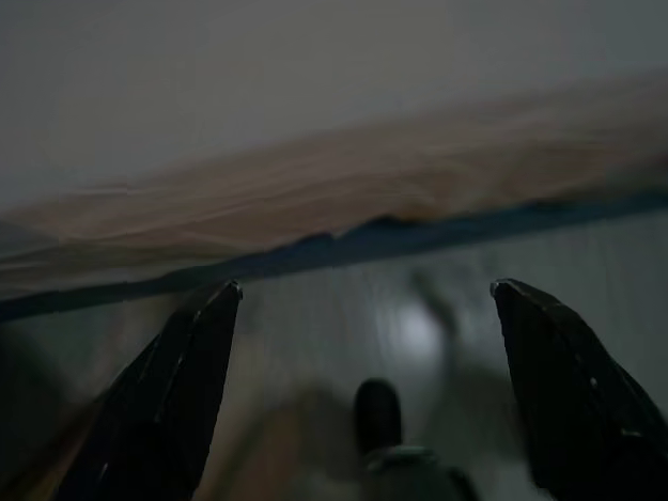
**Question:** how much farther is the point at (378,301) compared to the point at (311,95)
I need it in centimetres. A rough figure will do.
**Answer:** 41 cm

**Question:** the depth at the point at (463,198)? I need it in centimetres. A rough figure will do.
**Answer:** 36 cm

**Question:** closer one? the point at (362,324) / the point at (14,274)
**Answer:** the point at (14,274)

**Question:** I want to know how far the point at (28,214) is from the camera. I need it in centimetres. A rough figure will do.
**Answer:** 27 cm

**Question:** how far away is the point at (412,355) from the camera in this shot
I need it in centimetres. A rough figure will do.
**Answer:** 67 cm

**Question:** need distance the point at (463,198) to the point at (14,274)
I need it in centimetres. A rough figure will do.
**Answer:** 36 cm

